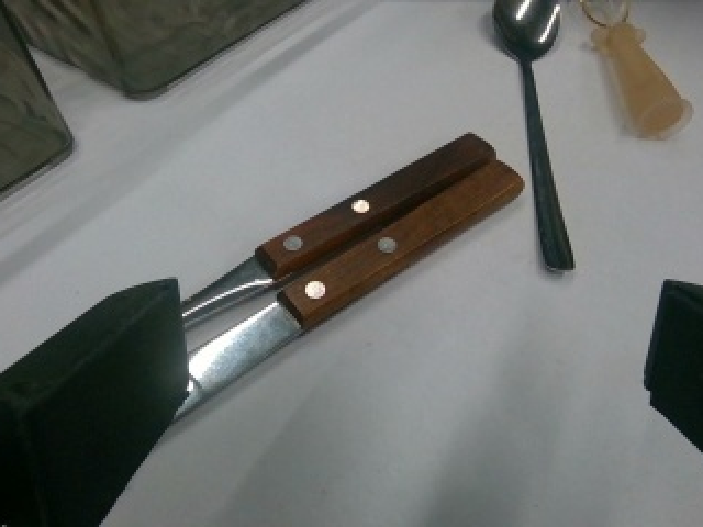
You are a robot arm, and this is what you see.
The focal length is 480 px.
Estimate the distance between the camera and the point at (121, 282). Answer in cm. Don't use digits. fifteen centimetres
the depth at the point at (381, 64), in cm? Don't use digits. twenty-three centimetres
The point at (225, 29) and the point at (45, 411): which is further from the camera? the point at (225, 29)
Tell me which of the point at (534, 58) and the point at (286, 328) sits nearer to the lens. the point at (286, 328)
